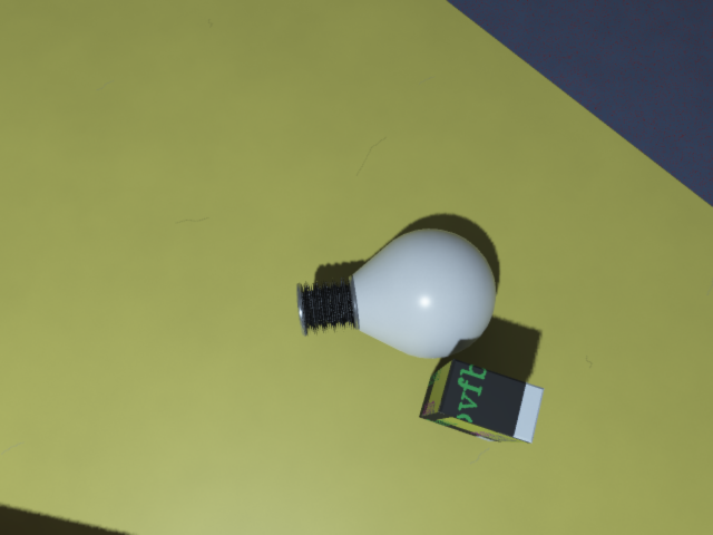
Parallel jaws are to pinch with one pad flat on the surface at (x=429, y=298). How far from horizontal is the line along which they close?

~70°

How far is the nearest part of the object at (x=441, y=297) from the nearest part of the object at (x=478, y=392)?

~0.5cm

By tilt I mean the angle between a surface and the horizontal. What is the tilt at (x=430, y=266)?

~10°

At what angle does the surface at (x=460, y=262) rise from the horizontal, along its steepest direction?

~23°

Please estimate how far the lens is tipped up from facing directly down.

~17°

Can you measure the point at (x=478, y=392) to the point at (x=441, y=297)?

~4.1cm

